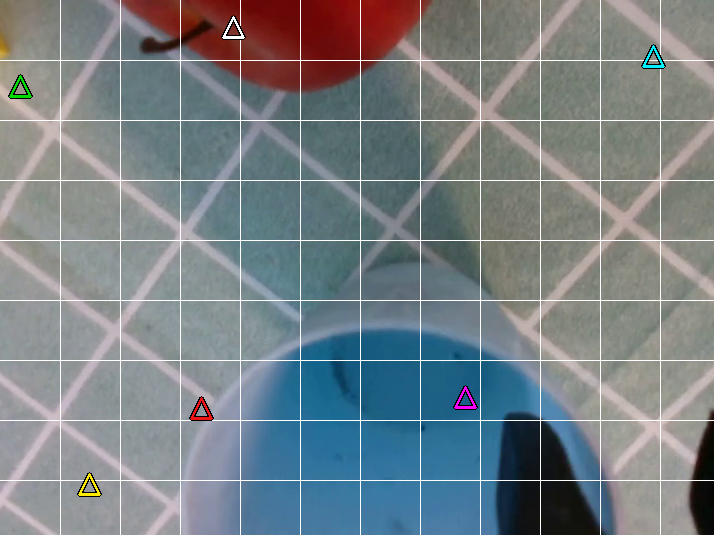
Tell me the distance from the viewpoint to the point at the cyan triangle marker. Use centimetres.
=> 19.7 centimeters
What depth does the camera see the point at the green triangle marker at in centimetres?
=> 21.6 centimeters
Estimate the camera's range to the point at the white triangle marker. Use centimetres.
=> 14.1 centimeters
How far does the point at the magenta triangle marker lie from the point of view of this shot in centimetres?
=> 22.0 centimeters
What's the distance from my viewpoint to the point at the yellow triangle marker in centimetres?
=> 24.7 centimeters
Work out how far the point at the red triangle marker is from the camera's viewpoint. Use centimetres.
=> 23.5 centimeters
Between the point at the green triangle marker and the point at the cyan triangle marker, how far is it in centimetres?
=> 19.3 centimeters
